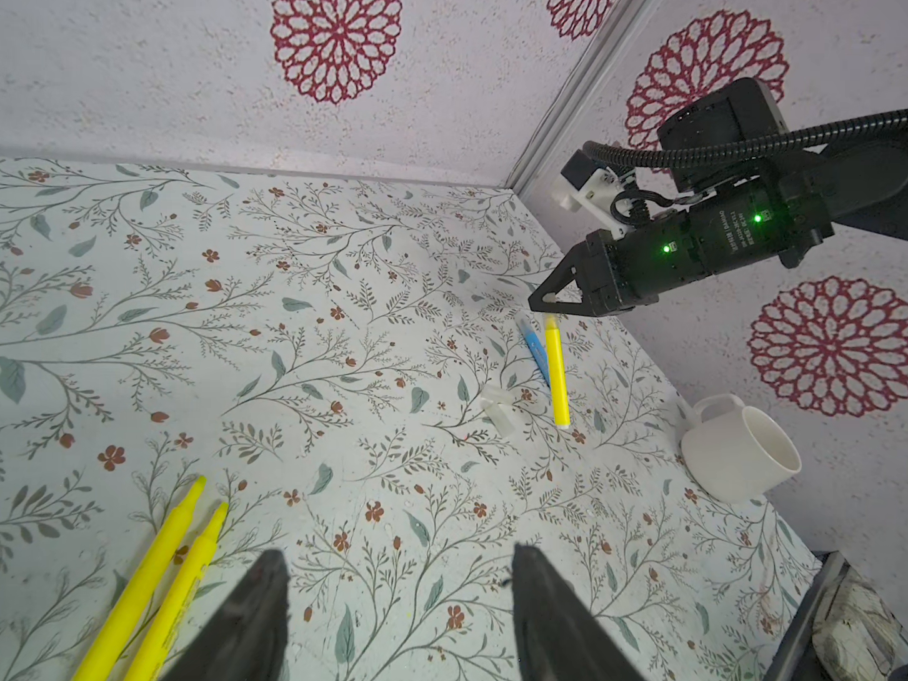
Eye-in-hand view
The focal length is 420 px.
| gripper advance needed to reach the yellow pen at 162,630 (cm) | 8 |
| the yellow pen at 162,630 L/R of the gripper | left |
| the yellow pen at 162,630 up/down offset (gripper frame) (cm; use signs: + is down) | 16 |
